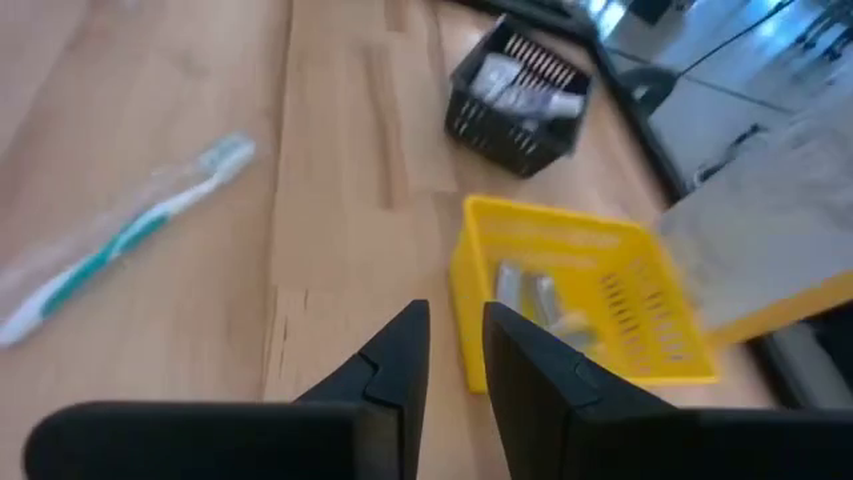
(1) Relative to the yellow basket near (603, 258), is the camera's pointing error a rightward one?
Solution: no
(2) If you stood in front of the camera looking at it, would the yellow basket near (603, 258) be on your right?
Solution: no
